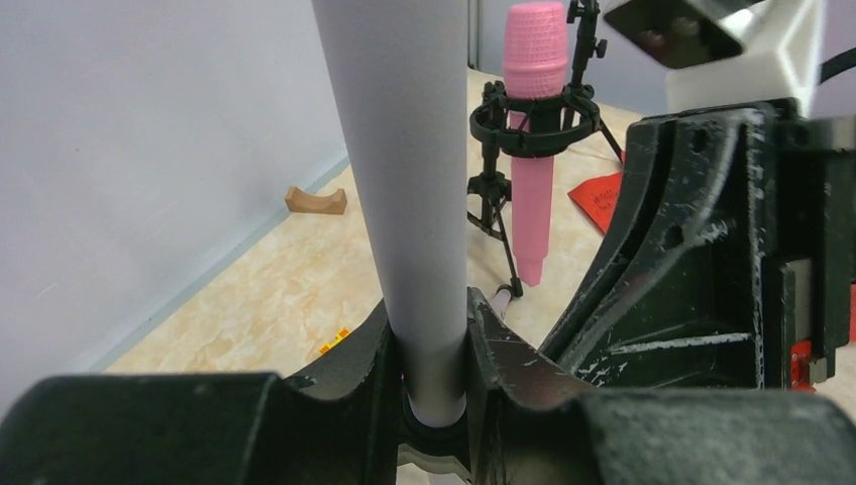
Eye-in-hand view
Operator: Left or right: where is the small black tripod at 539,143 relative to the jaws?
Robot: Right.
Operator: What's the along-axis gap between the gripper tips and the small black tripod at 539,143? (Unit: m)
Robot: About 0.158 metres.
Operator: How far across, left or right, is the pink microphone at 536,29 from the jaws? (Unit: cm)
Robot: Right: 6.5 centimetres.
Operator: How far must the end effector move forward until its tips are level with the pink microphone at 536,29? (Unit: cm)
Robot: About 20.5 centimetres.
